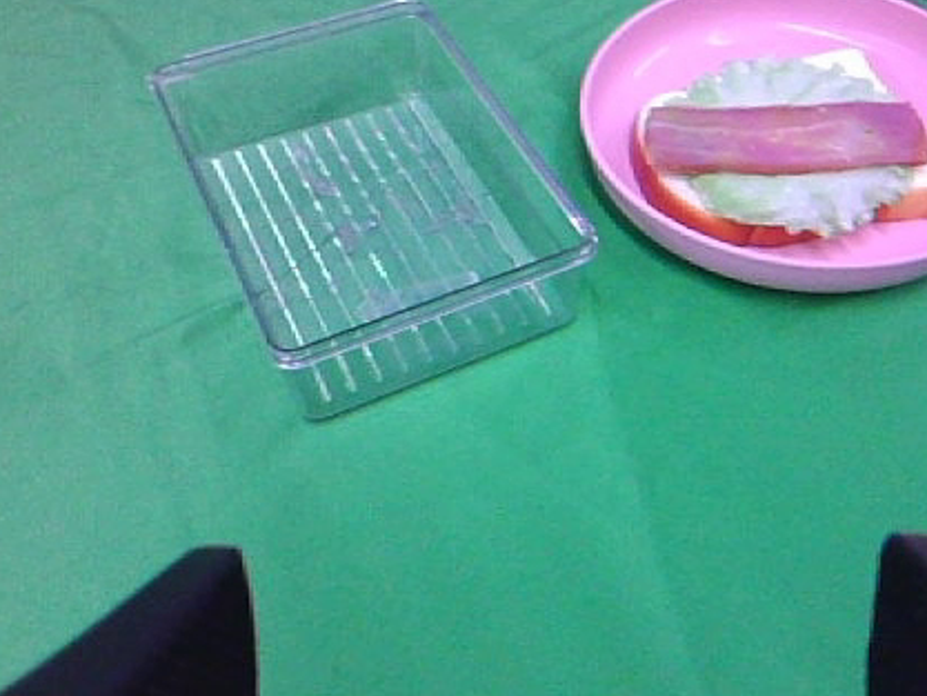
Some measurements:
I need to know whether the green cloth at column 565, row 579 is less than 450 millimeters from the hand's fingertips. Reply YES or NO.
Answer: YES.
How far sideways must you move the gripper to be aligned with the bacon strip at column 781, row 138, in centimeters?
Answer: Right: 10.7 centimeters.
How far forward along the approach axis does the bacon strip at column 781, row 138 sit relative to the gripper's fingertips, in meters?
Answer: 0.393 meters.
